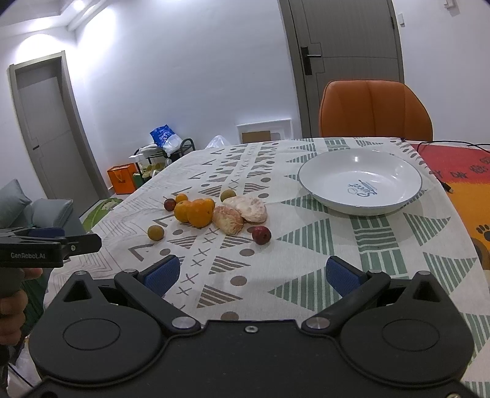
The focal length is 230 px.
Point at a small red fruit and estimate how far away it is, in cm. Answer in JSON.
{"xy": [262, 234], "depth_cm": 28.9}
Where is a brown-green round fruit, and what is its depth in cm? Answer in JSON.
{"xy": [156, 232], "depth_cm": 33.9}
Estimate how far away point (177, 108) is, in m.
1.914
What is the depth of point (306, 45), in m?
1.383
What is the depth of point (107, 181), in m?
2.533
